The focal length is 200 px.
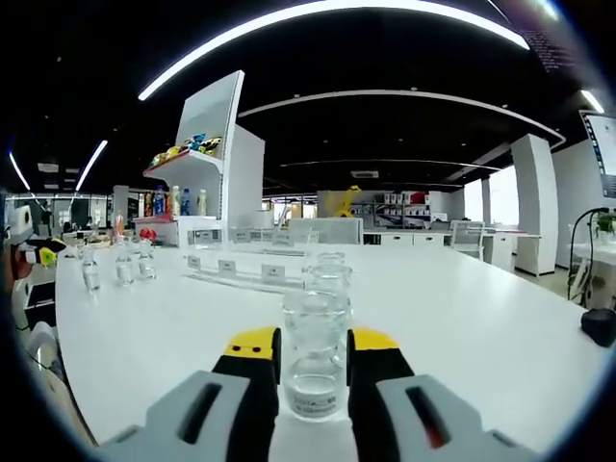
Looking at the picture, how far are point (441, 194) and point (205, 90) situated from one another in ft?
20.80

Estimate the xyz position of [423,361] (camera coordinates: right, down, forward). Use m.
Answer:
(0.106, 0.128, 0.148)

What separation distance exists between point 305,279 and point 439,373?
0.911ft

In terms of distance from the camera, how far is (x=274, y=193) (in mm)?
5759

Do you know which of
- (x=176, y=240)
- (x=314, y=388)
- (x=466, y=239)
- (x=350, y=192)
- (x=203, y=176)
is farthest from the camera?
(x=350, y=192)

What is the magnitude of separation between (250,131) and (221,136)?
3.00 meters

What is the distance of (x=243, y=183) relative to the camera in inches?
127.58

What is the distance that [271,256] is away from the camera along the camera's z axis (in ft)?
1.32

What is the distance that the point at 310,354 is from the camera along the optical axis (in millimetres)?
99

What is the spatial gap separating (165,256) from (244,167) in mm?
2967

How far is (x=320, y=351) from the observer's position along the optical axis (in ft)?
0.33

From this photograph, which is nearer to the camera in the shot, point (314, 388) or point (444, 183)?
point (314, 388)

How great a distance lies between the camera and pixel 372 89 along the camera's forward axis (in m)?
2.25

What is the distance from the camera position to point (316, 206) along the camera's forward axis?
5.74m

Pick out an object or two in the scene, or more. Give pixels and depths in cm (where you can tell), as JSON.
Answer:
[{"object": "clear reagent bottle", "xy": [314, 354]}, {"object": "white table", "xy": [462, 318], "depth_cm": 21.5}]

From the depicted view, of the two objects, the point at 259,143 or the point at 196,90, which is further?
the point at 259,143

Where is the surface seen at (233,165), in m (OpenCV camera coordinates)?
(-1.344, -1.076, 2.977)

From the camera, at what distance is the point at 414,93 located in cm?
210.4
